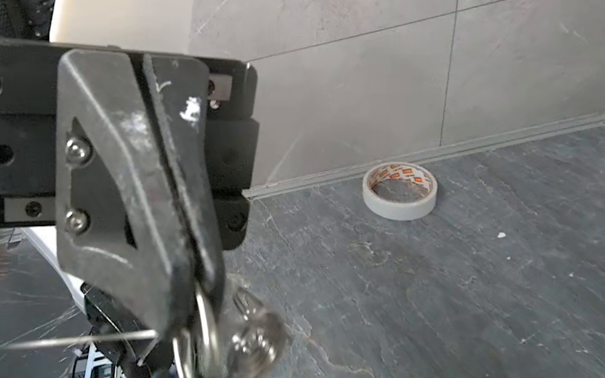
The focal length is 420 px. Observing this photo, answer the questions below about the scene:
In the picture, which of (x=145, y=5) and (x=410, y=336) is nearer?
(x=145, y=5)

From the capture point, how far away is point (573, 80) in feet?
2.63

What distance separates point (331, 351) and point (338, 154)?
1.174 ft

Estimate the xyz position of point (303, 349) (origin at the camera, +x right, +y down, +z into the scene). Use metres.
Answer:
(-0.006, 0.160, 0.488)

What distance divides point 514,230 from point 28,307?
2.064 ft

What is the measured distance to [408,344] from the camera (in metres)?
0.49

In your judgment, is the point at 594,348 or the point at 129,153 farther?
the point at 594,348

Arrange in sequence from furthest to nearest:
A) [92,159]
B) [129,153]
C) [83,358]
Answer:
[83,358]
[92,159]
[129,153]

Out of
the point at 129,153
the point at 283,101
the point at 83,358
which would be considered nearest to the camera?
the point at 129,153

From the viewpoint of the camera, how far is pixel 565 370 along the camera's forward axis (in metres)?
0.48

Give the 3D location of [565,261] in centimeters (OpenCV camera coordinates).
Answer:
(27.0, 6.9, 56.9)

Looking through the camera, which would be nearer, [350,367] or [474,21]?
[350,367]

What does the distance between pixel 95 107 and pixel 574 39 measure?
81.8cm

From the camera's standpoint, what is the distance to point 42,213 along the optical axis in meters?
0.14

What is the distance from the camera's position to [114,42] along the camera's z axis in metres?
0.13

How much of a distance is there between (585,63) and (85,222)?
2.783 feet

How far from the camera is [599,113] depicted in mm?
850

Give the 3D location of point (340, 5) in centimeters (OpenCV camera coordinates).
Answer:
(4.8, -24.6, 62.1)

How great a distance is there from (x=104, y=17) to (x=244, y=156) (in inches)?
2.83

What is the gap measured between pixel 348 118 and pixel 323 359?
1.238ft

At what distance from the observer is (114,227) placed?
0.391ft

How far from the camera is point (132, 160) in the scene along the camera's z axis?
3.41 inches

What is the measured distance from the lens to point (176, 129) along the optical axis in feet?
0.33
